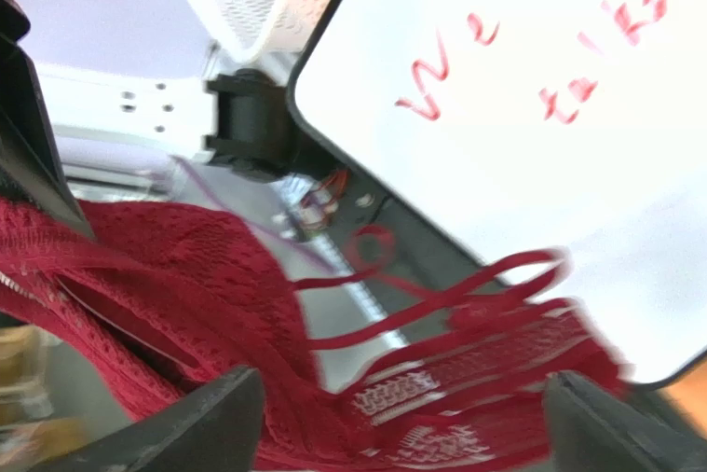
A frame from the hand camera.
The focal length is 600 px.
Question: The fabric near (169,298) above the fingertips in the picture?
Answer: yes

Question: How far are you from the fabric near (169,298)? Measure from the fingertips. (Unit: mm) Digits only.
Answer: 74

